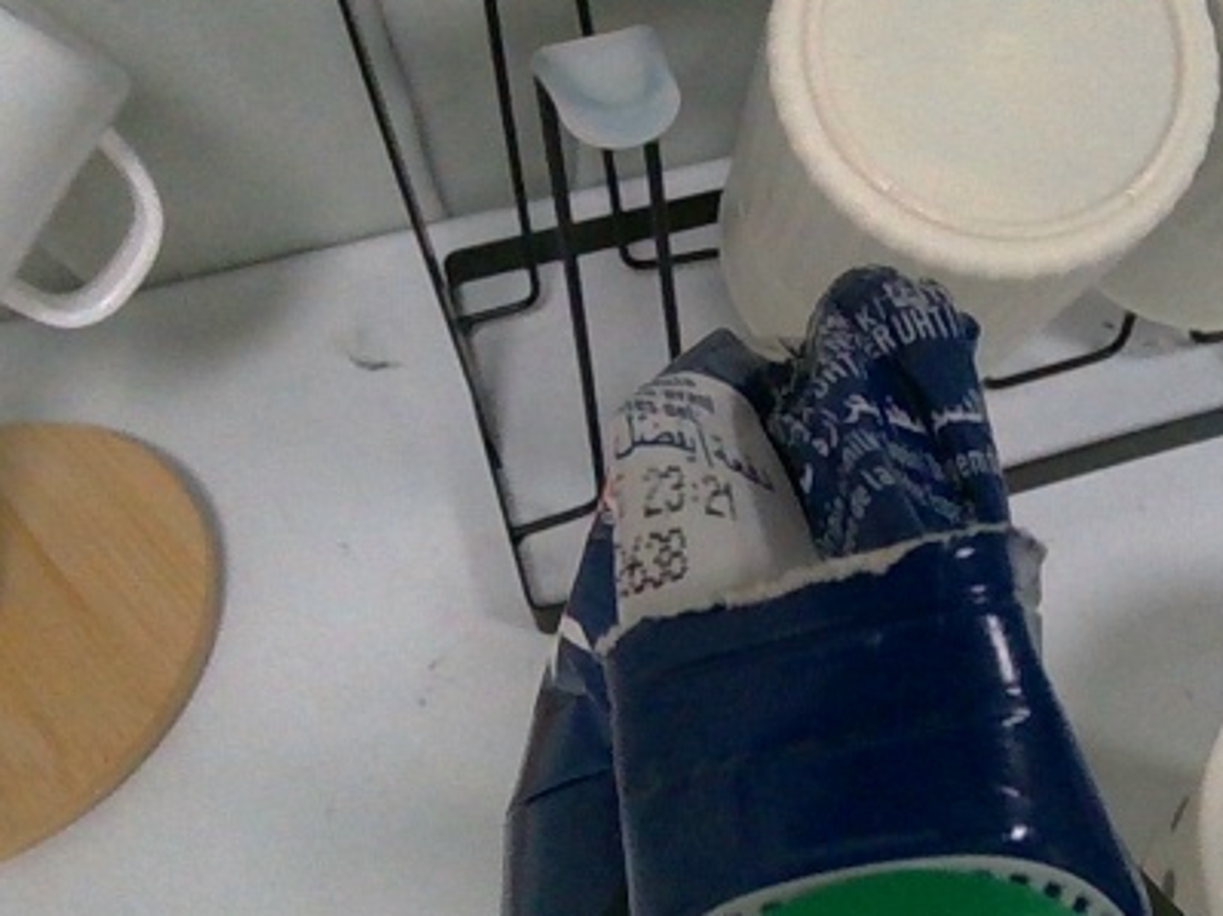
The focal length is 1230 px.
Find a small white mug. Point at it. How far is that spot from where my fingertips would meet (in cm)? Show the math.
Where the fingertips would meet: at (836, 720), depth ~ 10.2 cm
Small white mug: at (985, 84), depth ~ 19.4 cm
Ahead = object depth - fingertip depth = 19.4 - 10.2 = 9.2 cm
Right of the fingertips ~ 3.2 cm
Down from the fingertips ~ -8.2 cm
Total distance = sqrt(ahead**2 + right**2 + down**2) = sqrt(9.2**2 + 3.2**2 + (-8.2)**2) = 12.7 cm
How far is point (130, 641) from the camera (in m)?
0.301
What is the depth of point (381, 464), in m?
0.344
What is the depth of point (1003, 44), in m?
0.195
